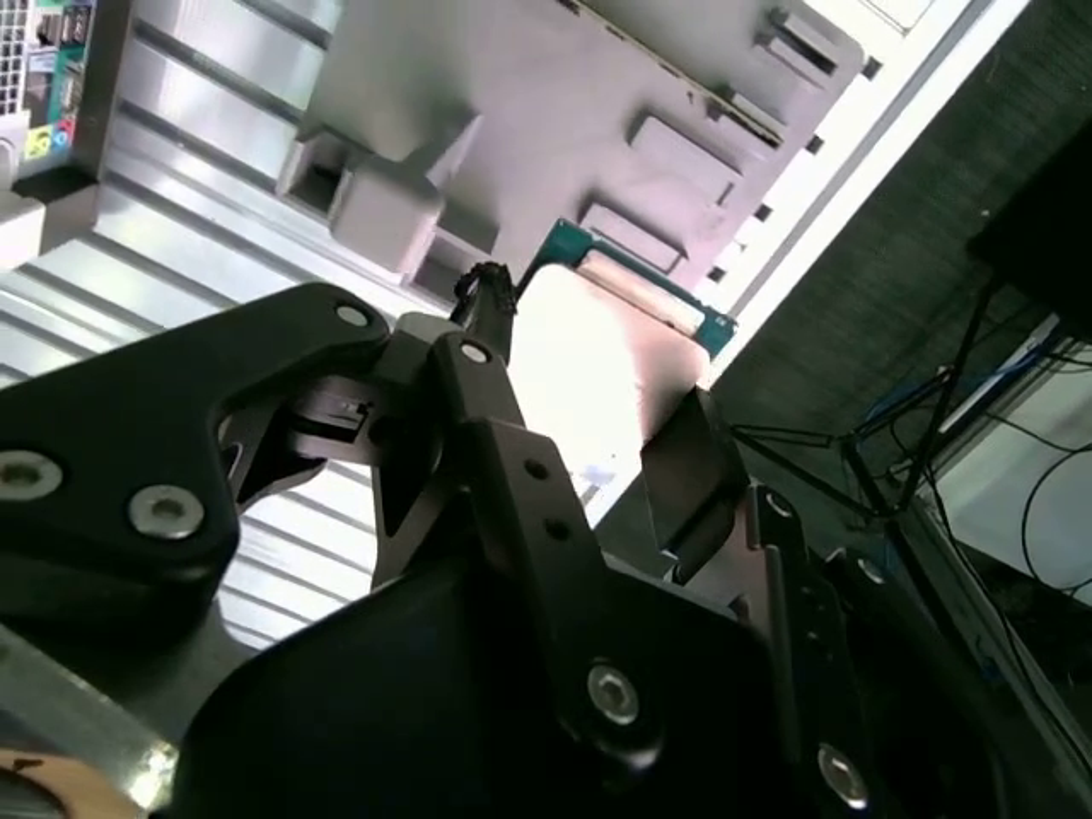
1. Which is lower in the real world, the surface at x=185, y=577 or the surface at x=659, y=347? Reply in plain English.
The surface at x=659, y=347 is lower.
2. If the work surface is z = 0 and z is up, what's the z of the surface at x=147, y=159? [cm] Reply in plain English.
Its height is 0.0 centimeters.
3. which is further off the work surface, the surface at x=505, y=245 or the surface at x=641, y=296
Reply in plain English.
It's the surface at x=641, y=296.
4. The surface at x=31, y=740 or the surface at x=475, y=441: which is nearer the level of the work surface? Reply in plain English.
The surface at x=475, y=441 is lower.
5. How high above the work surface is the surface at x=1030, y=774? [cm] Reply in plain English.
Its height is 29.8 centimeters.
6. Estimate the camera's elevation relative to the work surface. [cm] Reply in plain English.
It's 35.1 centimeters up.
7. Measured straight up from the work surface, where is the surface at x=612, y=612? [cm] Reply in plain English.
It's 30.0 centimeters up.
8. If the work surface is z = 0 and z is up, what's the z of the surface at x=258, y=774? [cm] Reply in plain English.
It's 32.3 centimeters up.
